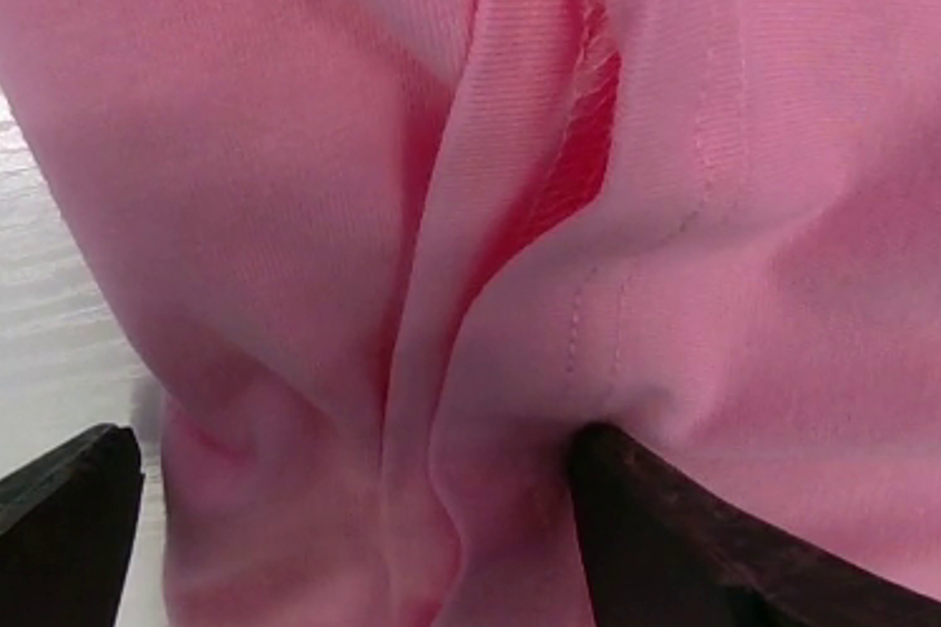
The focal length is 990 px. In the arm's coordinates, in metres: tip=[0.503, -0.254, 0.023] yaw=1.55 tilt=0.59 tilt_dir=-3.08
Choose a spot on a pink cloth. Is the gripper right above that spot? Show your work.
Pink cloth: pixel (491, 84)
Spot straight below the gripper: (350, 443)
Gap right in the image: about 0.020 m
Gap up in the image: about 0.053 m
Image right, in the arm's axes = (cos(yaw), sin(yaw)) = (cos(1.55), sin(1.55)) = (0.021, 1.000)
Image up, in the arm's axes = (-sin(yaw), cos(yaw)) = (-1.000, 0.021)
Move = gap right * image right + gap up * image up = 0.020 * (0.021, 1.000) + 0.053 * (-1.000, 0.021) = (-0.053, 0.021) m
Target = tip + move = (0.503, -0.254) + (-0.053, 0.021) = (0.450, -0.233) m
Length of the move = sqrt((-0.053)^2 + 0.021^2) = 0.057 m
Lined up (within 0.02 m)? 0.057 >= 0.02, so no
